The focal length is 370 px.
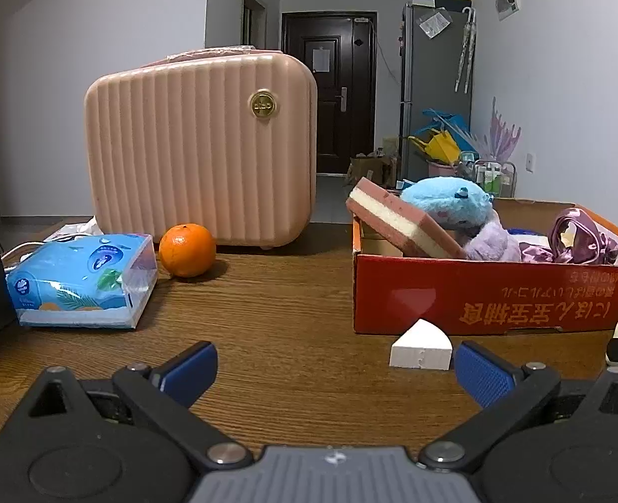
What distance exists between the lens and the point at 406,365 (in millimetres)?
257

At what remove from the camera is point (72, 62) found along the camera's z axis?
7.979 feet

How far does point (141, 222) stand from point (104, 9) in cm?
302.6

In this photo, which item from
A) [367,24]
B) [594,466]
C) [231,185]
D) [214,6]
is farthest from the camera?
[367,24]

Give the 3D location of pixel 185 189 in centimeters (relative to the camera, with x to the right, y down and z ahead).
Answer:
(-15.1, -7.5, 43.3)

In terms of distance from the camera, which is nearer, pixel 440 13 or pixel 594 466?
pixel 594 466

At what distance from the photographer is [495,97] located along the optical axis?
2076mm

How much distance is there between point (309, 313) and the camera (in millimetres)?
334

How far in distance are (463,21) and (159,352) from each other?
314.9 centimetres

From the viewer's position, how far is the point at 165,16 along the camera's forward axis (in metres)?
2.249

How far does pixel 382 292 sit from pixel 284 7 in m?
4.906

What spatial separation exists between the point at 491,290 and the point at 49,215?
3885 millimetres

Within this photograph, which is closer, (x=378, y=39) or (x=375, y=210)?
(x=375, y=210)

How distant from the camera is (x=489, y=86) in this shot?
218.2 centimetres

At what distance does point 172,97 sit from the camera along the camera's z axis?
1.287ft

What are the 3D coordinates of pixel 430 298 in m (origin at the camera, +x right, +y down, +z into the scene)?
(0.094, 0.036, 0.278)

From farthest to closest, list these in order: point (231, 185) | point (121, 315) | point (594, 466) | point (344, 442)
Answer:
1. point (231, 185)
2. point (121, 315)
3. point (344, 442)
4. point (594, 466)

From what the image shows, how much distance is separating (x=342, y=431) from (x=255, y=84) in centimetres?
34.7

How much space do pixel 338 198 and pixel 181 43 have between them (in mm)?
2104

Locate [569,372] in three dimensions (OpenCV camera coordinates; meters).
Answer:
(0.201, 0.095, 0.229)

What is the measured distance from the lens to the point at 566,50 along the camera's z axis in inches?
44.35

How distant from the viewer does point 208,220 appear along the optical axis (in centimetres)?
44.5
